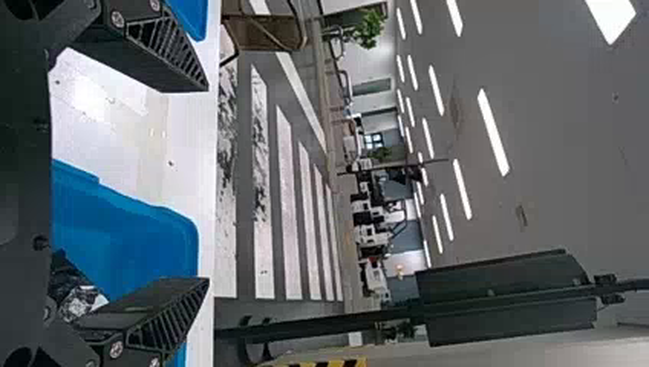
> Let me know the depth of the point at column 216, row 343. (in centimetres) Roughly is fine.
Around 192 centimetres.
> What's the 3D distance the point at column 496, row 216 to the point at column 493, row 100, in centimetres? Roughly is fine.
Around 172 centimetres.
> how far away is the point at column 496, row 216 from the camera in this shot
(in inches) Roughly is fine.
Around 193 inches.
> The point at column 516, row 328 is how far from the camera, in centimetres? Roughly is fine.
Around 147 centimetres.
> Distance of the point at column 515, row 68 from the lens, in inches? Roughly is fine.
Around 140 inches.
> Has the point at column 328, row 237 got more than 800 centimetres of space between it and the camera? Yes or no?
No.
